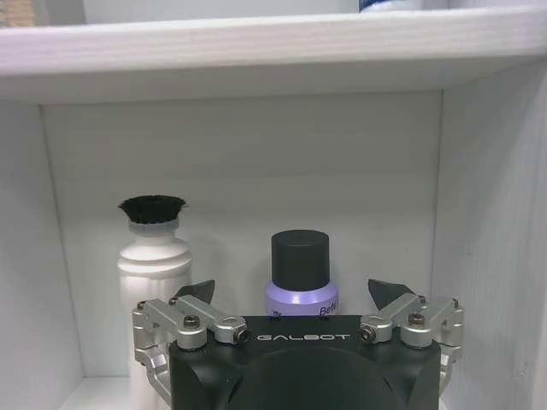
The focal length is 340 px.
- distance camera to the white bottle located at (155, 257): 17.1 centimeters
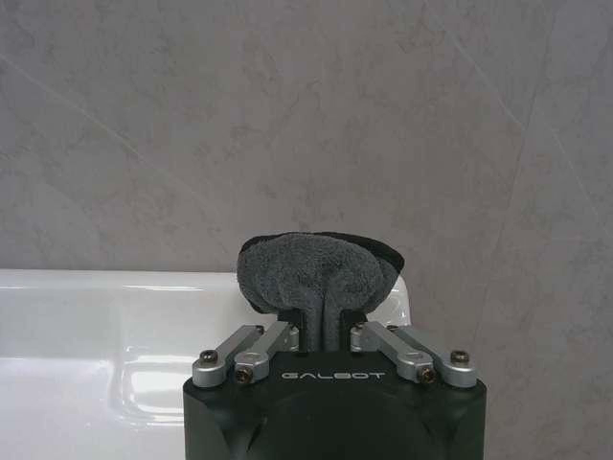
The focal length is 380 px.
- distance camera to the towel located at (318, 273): 18.2 centimeters
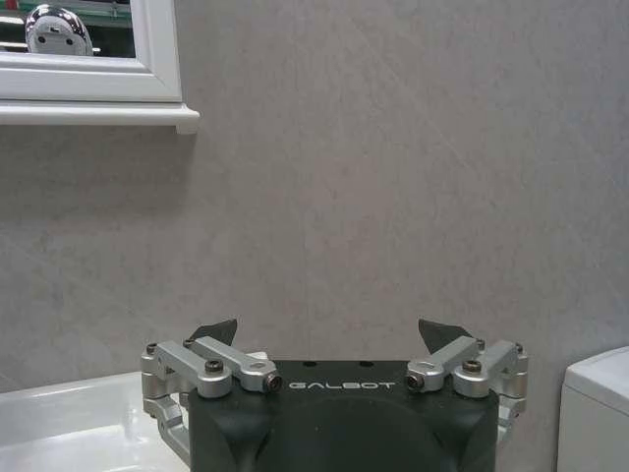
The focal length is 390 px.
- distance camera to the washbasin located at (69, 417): 54.7 centimeters
